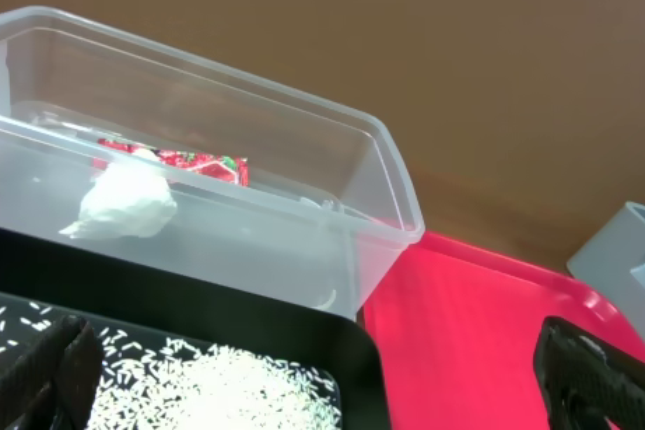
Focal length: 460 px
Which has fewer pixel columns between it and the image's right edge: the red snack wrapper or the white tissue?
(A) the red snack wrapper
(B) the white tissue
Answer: A
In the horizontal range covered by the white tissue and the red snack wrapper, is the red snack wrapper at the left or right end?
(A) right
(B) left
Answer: A
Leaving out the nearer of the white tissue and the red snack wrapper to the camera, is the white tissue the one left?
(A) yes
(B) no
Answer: B
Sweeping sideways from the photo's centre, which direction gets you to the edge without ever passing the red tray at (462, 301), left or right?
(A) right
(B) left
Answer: B
